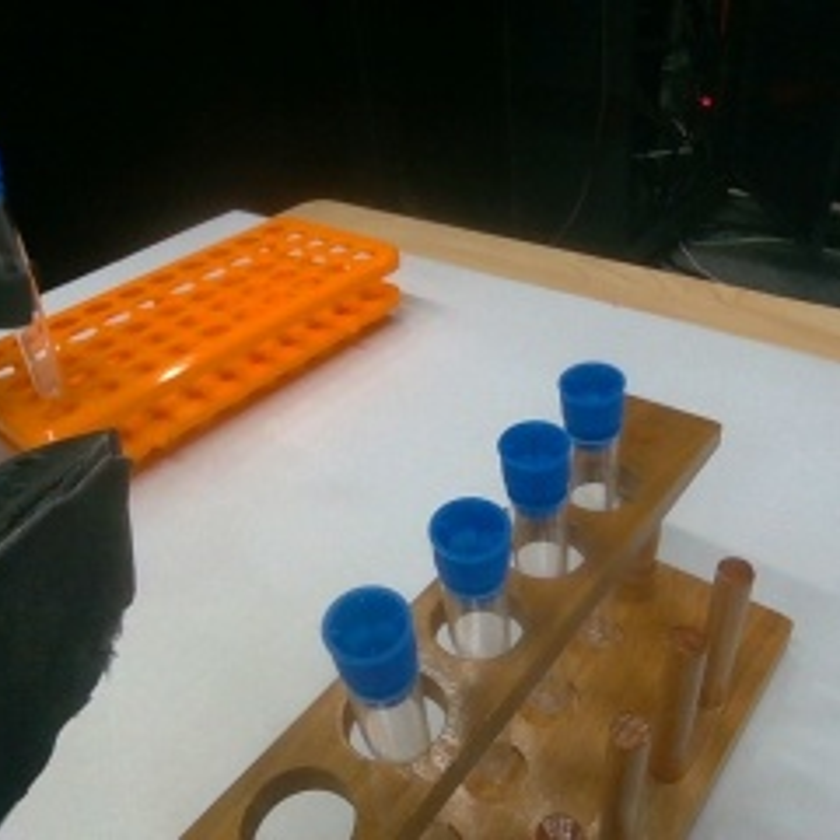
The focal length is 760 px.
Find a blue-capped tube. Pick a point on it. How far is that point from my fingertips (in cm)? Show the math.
Where the fingertips would meet: pixel (471, 463), depth ~ 11.2 cm
Blue-capped tube: pixel (369, 638), depth ~ 13.8 cm
Forward = object depth - fingertip depth = 13.8 - 11.2 = 2.6 cm
Right of the fingertips ~ -1.7 cm
Down from the fingertips ~ 3.3 cm
Straight-line distance = sqrt(forward**2 + right**2 + down**2) = sqrt(2.6**2 + (-1.7)**2 + 3.3**2) = 4.5 cm
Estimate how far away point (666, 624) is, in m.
0.259
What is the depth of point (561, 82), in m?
1.524
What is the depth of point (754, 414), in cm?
37.2
